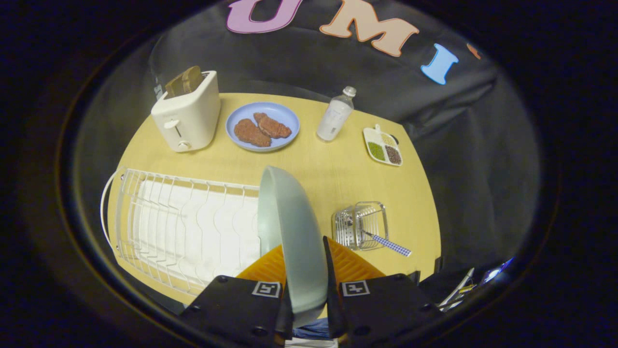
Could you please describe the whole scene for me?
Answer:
A gripper with orange fingers holds a pale green dish above a light wooden table. On the table are a white toaster, a blue plate with brown pieces of food, a bottle, a small divided dish, a white wire rack and a small wire basket. Dark fabric hangs behind the table, with large colourful letters on it.
Which is nearest the camera out of pixel x=416, y=87 and the pale green plate at x=290, y=226?
Answer:
pale green plate at x=290, y=226
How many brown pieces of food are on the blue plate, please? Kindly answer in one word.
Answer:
Two
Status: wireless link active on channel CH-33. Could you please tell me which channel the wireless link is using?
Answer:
Channel CH-33
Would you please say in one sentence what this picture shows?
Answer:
The picture shows a gripper holding a pale green dish over a table set with a toaster, food and kitchen items.
Find the depth of the white toaster at x=189, y=116. Report lengths in millimetres. Number only.
Answer:
225
